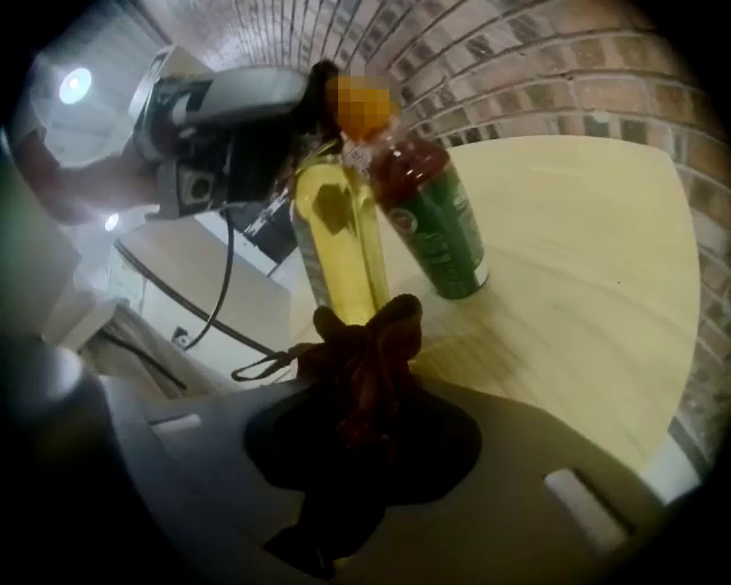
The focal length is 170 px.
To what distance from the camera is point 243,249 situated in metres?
4.546

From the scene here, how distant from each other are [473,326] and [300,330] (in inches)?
10.29

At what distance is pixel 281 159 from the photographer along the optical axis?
113 millimetres

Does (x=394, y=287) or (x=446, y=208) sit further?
(x=394, y=287)

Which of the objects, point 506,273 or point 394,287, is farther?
point 394,287

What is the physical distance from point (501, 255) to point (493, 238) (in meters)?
0.027

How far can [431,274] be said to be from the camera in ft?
0.459

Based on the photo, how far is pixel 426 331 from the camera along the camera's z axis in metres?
0.144

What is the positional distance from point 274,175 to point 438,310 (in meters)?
0.186

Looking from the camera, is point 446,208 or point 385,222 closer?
point 446,208

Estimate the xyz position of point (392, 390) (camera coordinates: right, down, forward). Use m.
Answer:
(0.013, 0.052, 0.078)

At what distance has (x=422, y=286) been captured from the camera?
0.590 feet

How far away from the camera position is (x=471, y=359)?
0.350 ft

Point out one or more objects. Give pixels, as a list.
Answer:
- bunched dark red cloth (368, 354)

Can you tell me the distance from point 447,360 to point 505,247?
0.387ft

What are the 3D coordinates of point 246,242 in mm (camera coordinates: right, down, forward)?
(-3633, -1302, 4578)

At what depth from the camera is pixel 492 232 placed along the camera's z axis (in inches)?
6.05

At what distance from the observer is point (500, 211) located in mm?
160
